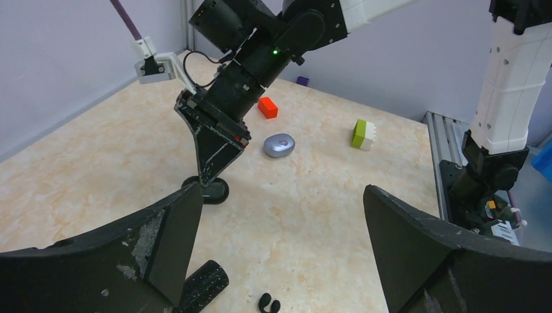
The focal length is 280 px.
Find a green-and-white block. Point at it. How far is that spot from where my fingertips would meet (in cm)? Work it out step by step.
Where the fingertips would meet: at (280, 193), depth ≈ 14.9 cm
Green-and-white block: at (364, 128), depth ≈ 61.4 cm
Forward = object depth - fingertip depth = 61.4 - 14.9 = 46.5 cm
Right of the fingertips ≈ 18.4 cm
Down from the fingertips ≈ -8.0 cm
Distance = √(forward² + right² + down²) = √(46.5² + 18.4² + (-8.0)²) = 50.6 cm
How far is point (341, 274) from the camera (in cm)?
39.4
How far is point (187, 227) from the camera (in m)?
0.127
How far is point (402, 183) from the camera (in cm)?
55.3
